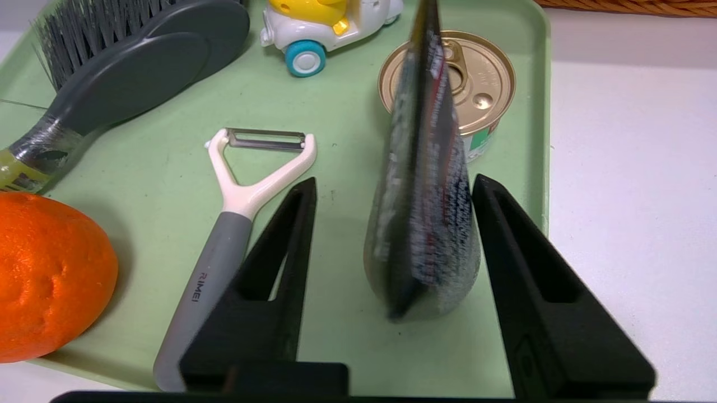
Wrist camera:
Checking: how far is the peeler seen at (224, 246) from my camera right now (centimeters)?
18.4 cm
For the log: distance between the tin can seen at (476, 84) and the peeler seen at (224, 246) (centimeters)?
14.9 cm
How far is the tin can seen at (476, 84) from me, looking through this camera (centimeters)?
17.9 cm
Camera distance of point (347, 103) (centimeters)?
23.2 cm
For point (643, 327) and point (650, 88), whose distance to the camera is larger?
point (650, 88)
